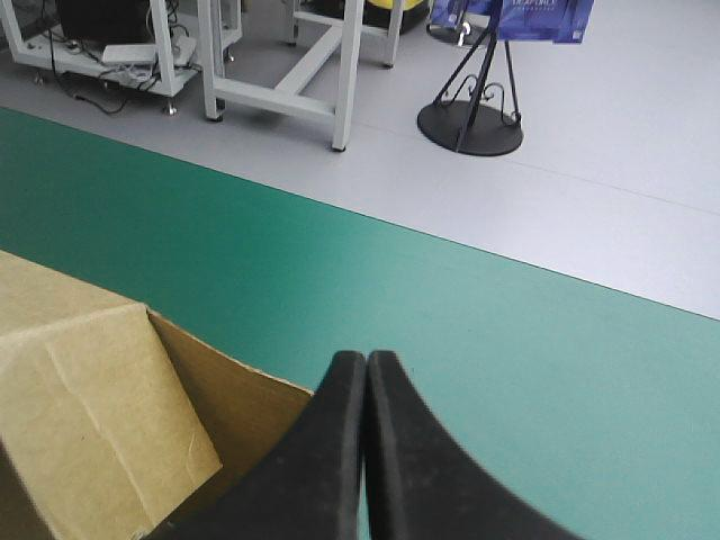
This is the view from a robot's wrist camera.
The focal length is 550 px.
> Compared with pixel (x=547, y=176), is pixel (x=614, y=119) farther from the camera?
Yes.
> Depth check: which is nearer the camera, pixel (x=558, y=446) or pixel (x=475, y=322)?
pixel (x=558, y=446)
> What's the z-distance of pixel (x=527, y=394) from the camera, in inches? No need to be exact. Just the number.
22
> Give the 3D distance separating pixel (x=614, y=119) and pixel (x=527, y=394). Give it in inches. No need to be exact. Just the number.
106
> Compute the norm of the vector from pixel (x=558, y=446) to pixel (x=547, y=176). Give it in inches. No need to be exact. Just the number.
81
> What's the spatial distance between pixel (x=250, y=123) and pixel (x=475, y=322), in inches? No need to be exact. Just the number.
84
